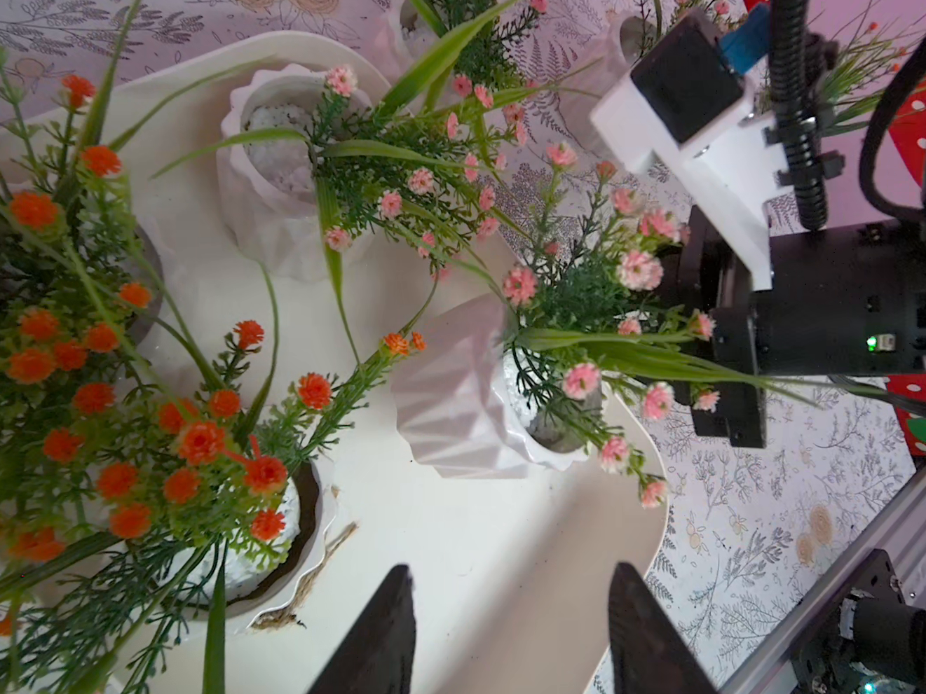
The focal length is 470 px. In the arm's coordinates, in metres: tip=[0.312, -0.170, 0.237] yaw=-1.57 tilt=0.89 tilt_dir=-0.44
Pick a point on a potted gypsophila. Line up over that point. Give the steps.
Potted gypsophila: at (598, 323)
Where the gripper would land: (346, 512)
Error right in the picture ~ 0.041 m
Error up in the picture ~ 0.063 m
Picture right, in the arm's axes = (cos(yaw), sin(yaw)) = (cos(-1.57), sin(-1.57)) = (0.001, -1.000)
Picture up, in the arm's axes = (-sin(yaw), cos(yaw)) = (1.000, 0.001)
Move = error right * picture right + error up * picture up = 0.041 * (0.001, -1.000) + 0.063 * (1.000, 0.001) = (0.063, -0.041) m
Target = tip + move = (0.312, -0.170) + (0.063, -0.041) = (0.375, -0.211) m
Distance to move = sqrt(0.063**2 + (-0.041)**2) = 0.075 m
Lined up to begin with (within 0.02 m)? 0.075 >= 0.02, so no
